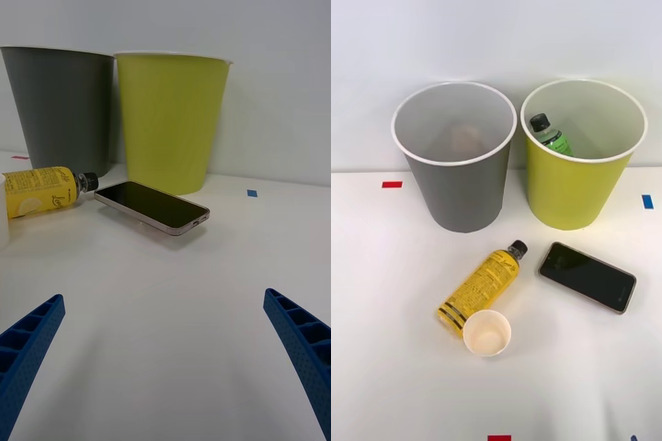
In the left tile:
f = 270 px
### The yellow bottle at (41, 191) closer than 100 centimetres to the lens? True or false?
True.

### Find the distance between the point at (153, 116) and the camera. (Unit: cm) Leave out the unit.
44.4

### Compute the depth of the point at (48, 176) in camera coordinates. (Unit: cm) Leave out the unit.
39.9

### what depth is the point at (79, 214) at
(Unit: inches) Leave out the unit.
16.6

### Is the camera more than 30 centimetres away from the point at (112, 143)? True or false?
True.

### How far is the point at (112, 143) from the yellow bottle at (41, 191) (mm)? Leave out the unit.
314

